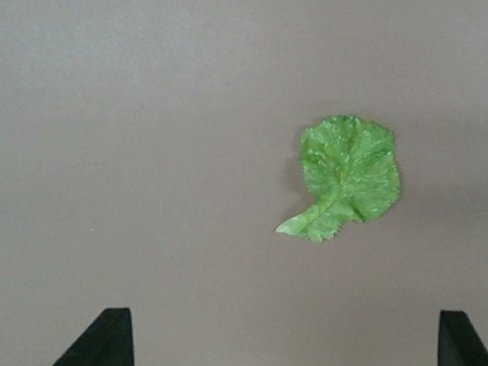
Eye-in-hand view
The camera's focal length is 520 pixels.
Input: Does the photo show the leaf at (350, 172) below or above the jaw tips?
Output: above
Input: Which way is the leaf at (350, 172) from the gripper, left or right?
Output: right
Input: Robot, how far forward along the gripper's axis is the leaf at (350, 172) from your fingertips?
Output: 0.430 m
